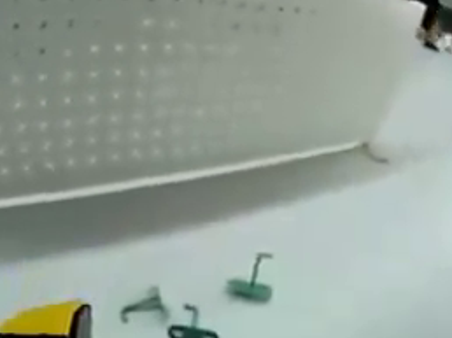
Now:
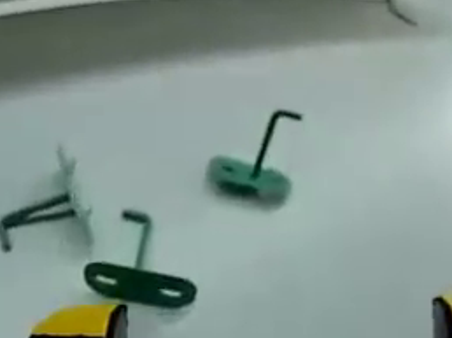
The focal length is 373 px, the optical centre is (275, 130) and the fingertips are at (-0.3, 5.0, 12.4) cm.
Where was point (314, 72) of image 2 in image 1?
[299, 219]
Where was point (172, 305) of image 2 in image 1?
out of view
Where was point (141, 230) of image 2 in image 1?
[193, 314]
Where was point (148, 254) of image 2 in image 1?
[197, 324]
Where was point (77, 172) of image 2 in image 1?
[159, 286]
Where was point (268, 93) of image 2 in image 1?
[264, 239]
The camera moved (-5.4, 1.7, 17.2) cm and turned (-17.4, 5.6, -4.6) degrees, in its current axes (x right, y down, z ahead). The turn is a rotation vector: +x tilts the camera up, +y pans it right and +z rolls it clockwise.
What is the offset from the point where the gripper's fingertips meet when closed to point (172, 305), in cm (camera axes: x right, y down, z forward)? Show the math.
In image 1: out of view, so can't triangulate
Depth ≈ 13.3 cm
Right of the camera ≈ -4.1 cm
Down from the camera ≈ 7.0 cm
From the fingertips = (right, down, depth) - fingertips = (-4.1, 7.0, 13.3) - (-0.3, 5.0, 12.4) = (-3.8, 2.0, 0.9) cm
Would the fingertips close on that exact spot? no
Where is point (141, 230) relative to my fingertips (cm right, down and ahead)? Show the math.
In image 1: (193, 314)
Lens distortion: too large to triangulate
Depth ≈ 15.6 cm
Right of the camera ≈ -6.0 cm
Down from the camera ≈ 4.5 cm
From the fingertips = (right, down, depth) - fingertips = (-6.0, 4.5, 15.6) - (-0.3, 5.0, 12.4) = (-5.7, -0.5, 3.2) cm
Would the fingertips close on that exact spot? no
